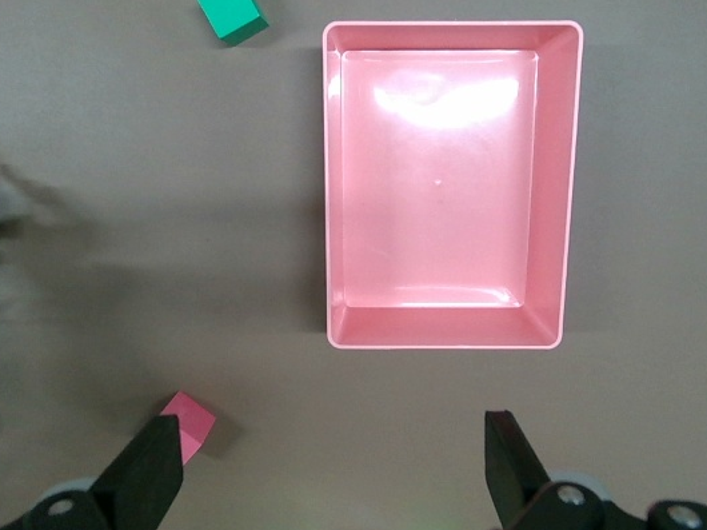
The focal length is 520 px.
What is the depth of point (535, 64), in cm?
56.7
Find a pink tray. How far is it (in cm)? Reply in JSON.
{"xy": [451, 116], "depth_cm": 58.1}
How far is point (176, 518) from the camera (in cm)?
69.9
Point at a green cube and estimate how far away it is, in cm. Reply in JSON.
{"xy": [228, 6], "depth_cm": 51.9}
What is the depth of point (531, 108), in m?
0.58
